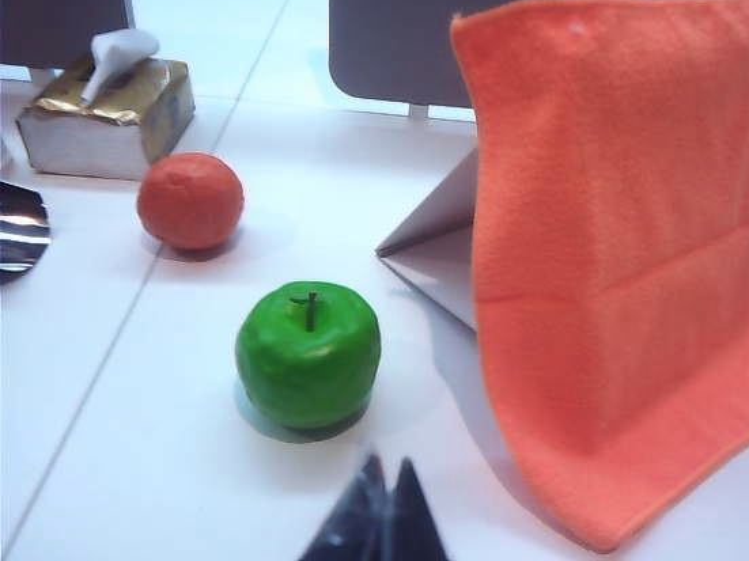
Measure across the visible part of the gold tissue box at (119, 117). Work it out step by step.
Real size ≈ 14.3 cm
Edges: (21, 114), (189, 120)
Size in pixels = √((189 − 21)² + (120 − 114)²) = 168 px
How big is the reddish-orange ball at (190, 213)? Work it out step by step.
Real size ≈ 7.0 cm
Edges: (190, 152), (190, 249)
Size in pixels = 249 − 152 = 97 px
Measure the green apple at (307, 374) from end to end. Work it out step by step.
Real size ≈ 8.0 cm
Edges: (307, 281), (307, 428)
Size in pixels = 428 − 281 = 147 px
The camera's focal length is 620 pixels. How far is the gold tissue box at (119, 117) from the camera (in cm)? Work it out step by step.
Distance = focal length × real size ÷ size in pixels = 620 × 14.3 ÷ 168 = 52.8 cm
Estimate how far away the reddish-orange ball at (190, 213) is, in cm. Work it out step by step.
Distance = focal length × real size ÷ size in pixels = 620 × 7.0 ÷ 97 = 44.7 cm
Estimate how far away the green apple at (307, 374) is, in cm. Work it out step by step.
Distance = focal length × real size ÷ size in pixels = 620 × 8.0 ÷ 147 = 33.7 cm
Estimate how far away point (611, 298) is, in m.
0.34
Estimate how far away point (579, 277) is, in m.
0.32
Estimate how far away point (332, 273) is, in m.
0.47
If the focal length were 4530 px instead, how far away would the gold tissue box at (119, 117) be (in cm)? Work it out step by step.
Distance = focal length × real size ÷ size in pixels = 4530 × 14.3 ÷ 168 = 385.6 cm
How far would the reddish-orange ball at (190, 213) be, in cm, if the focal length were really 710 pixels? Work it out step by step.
Distance = focal length × real size ÷ size in pixels = 710 × 7.0 ÷ 97 = 51.2 cm
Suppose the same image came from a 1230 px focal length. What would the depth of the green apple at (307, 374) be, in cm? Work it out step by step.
Distance = focal length × real size ÷ size in pixels = 1230 × 8.0 ÷ 147 = 66.9 cm
